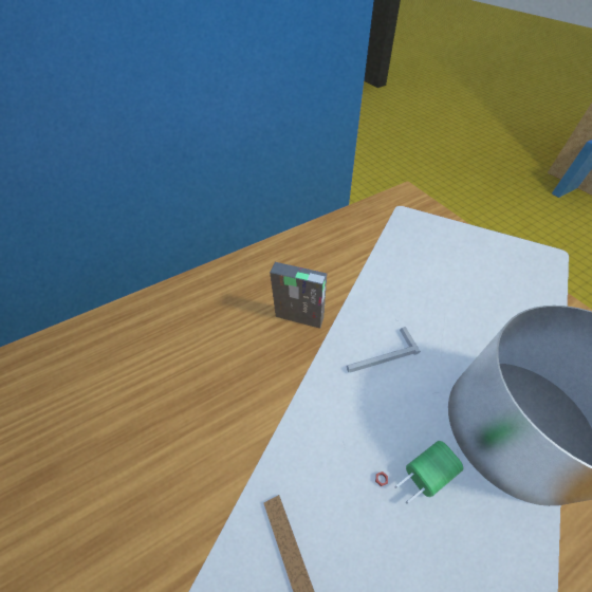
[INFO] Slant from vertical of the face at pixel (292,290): 0 deg
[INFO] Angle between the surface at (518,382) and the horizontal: 0 deg
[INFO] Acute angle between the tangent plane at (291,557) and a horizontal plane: 0 deg
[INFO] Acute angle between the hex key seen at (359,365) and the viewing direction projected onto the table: 75 deg
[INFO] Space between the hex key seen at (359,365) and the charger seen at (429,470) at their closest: 8.6 cm
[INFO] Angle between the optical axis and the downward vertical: 38 deg
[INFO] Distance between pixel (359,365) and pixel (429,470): 11.0 cm
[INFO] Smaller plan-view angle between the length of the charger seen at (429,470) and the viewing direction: 60 deg
